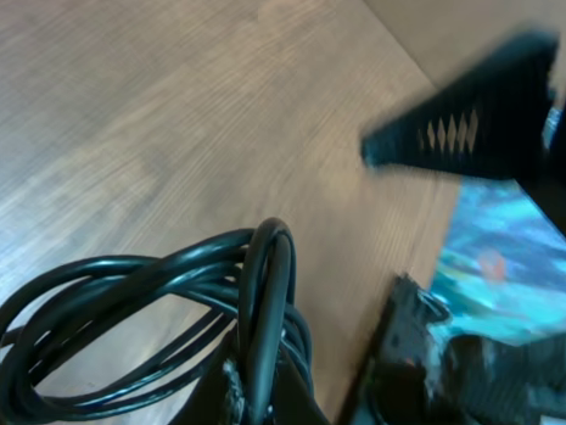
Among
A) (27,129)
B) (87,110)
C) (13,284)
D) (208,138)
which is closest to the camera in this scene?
(13,284)

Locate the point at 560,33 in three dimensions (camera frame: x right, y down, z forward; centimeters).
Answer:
(41.3, -26.7, 61.1)

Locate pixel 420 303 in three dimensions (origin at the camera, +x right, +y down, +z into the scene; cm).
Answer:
(17.1, 11.4, 50.4)

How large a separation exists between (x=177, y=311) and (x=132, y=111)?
0.200 m

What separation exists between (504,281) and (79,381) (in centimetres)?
100.8

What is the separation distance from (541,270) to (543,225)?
0.138 m

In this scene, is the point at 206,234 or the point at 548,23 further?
the point at 548,23

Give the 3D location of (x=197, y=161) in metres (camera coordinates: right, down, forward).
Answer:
(-0.090, -0.054, 0.411)

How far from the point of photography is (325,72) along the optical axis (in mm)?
580

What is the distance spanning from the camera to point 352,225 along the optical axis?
51.0 cm

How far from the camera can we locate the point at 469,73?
0.523ft

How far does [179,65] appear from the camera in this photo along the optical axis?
1.430ft

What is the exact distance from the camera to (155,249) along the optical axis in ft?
1.172

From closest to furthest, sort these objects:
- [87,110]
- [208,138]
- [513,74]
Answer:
[513,74] < [87,110] < [208,138]

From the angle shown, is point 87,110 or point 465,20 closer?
point 87,110

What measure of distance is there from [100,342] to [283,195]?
0.246 m

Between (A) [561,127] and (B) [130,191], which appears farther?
(B) [130,191]

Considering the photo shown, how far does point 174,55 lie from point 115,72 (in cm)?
7.6

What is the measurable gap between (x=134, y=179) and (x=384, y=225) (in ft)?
1.092

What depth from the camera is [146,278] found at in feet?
0.326

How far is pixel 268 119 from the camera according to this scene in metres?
0.486

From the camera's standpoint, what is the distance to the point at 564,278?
0.921 metres

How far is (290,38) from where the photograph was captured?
1.834 feet
